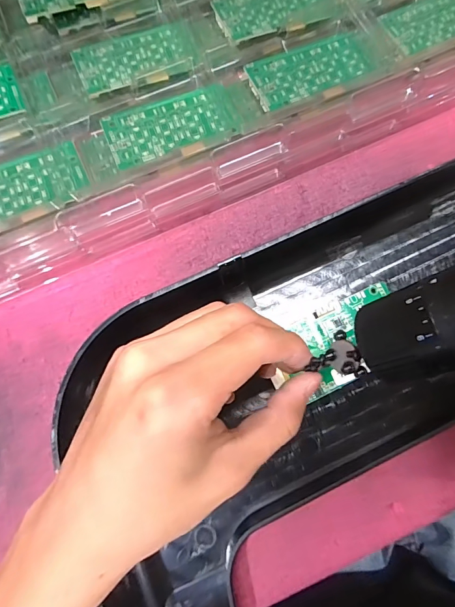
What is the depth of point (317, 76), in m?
0.28
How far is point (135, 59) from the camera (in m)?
0.29
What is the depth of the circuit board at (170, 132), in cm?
27.1
